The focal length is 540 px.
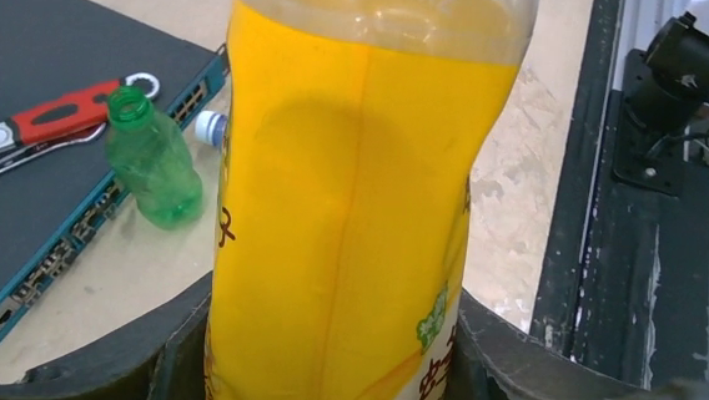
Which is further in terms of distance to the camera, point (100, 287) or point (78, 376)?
point (100, 287)

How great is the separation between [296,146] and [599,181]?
1.794 feet

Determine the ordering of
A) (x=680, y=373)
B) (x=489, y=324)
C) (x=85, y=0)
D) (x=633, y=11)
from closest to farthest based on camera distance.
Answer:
(x=489, y=324), (x=680, y=373), (x=85, y=0), (x=633, y=11)

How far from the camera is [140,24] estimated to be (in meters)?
0.570

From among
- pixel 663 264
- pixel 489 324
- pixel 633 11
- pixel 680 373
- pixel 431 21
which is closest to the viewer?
pixel 431 21

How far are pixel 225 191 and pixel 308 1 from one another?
3.0 centimetres

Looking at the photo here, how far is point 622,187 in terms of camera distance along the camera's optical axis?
545 mm

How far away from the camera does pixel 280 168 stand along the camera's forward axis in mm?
72

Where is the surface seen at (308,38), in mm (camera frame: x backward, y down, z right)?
(-66, -20, -6)

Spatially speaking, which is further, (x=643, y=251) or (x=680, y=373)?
(x=643, y=251)

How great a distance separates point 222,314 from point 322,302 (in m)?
0.018

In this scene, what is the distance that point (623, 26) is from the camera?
669mm

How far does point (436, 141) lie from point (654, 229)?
53.1cm

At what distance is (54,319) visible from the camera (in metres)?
0.452

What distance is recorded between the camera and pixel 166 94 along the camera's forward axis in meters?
0.524

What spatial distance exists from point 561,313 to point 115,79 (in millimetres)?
478

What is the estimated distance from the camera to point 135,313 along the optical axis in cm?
45.9

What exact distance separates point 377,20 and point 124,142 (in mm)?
375

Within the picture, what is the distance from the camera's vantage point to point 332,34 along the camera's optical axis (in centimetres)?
6.5

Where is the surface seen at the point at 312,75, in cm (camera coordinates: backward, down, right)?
(-6.6, -1.6, -0.5)

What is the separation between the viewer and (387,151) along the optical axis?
6.9 centimetres

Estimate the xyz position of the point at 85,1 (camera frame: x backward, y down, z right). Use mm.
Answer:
(-583, -219, -296)

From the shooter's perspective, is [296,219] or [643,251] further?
[643,251]
